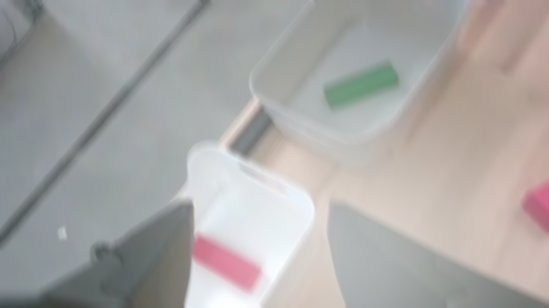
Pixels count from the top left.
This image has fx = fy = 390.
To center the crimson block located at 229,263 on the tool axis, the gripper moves 0.014 meters left and 0.174 meters down.
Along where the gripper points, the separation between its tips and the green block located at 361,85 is 0.317 meters.
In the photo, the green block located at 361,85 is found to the right of the gripper.
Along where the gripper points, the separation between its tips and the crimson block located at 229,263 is 0.222 meters.
